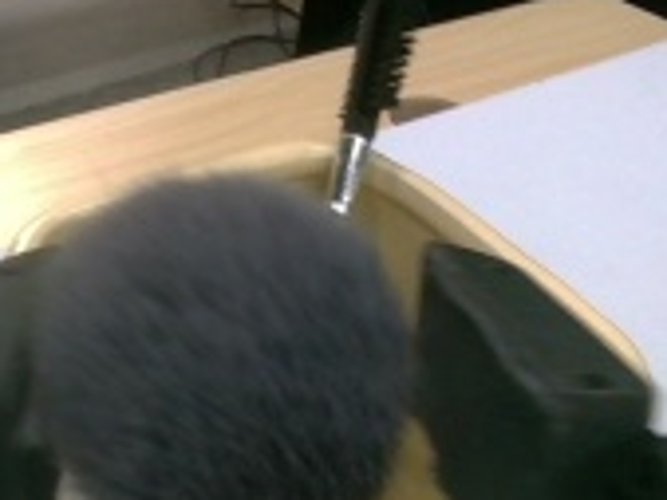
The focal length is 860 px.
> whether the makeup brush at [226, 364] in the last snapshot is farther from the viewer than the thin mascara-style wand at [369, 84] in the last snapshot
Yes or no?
no
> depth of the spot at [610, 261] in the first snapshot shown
approximately 352 mm
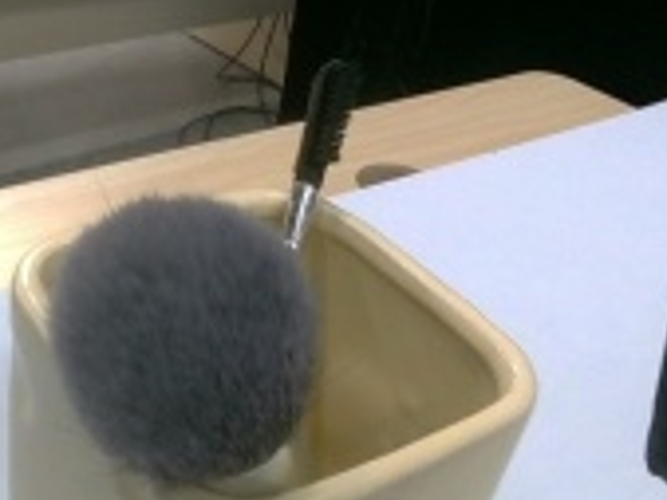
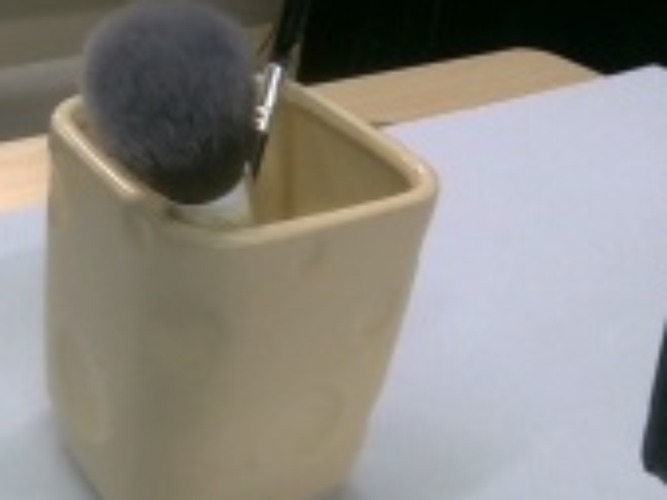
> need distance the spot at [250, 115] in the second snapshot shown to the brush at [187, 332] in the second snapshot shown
approximately 2000 mm
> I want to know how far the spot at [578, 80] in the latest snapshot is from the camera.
approximately 691 mm
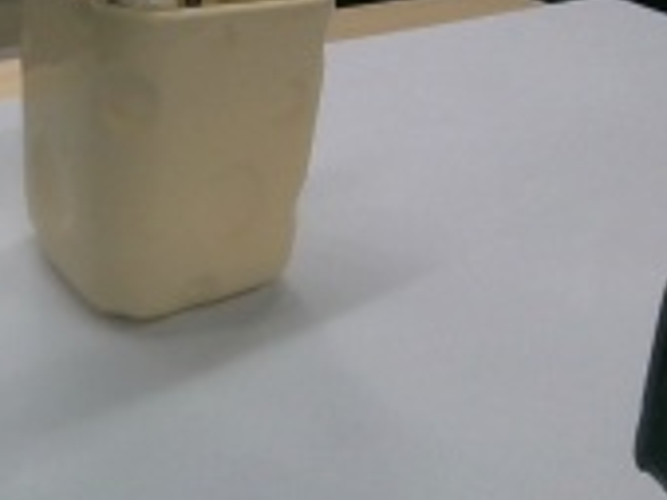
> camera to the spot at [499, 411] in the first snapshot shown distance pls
approximately 82 mm
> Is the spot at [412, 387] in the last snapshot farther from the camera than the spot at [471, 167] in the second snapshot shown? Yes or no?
no
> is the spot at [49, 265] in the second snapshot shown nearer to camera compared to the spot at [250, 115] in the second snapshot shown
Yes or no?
yes
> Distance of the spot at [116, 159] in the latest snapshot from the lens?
approximately 244 mm
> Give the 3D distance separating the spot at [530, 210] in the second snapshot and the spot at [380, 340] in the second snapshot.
approximately 275 mm
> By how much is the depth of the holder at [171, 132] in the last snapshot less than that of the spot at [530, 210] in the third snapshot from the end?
212 mm
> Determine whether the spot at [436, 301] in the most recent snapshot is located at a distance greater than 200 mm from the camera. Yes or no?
yes
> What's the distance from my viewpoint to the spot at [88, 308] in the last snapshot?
approximately 287 mm
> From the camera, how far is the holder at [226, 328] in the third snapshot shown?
approximately 188 mm
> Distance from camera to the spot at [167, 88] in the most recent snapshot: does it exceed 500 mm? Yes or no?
no
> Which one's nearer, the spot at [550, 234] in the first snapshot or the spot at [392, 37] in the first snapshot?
the spot at [392, 37] in the first snapshot
